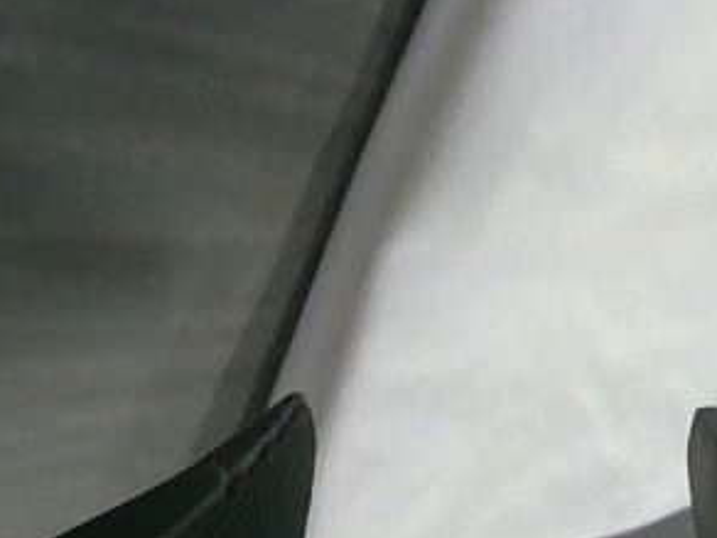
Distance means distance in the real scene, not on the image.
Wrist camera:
Prompt: I'm wondering how far the point at [195, 504] is from the point at [541, 303]. Round it. Write numbers in words.
Response: eleven centimetres

Prompt: distance camera the point at [195, 504]
Round it. Write numbers in words.
Response: ten centimetres

Prompt: What depth does the camera see the point at [394, 487] at? Round it. Write numbers in words.
Response: nineteen centimetres

Prompt: Which one is closer to the lens, the point at [1, 219] or the point at [440, 504], in this image?
Response: the point at [1, 219]

Prompt: What's the camera's distance to the point at [399, 350]? Round it. Write numbers in words.
Response: eighteen centimetres

